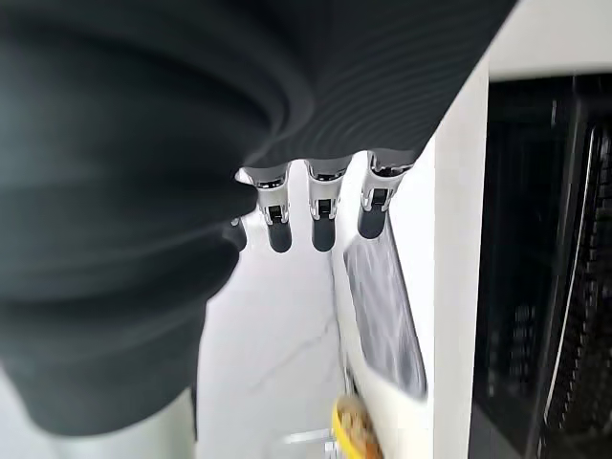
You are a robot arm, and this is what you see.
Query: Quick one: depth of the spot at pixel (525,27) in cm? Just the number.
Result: 19.7
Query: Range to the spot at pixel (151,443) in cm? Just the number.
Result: 6.9
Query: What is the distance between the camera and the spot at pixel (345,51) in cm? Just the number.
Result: 6.0
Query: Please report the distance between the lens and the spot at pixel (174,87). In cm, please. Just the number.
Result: 4.7
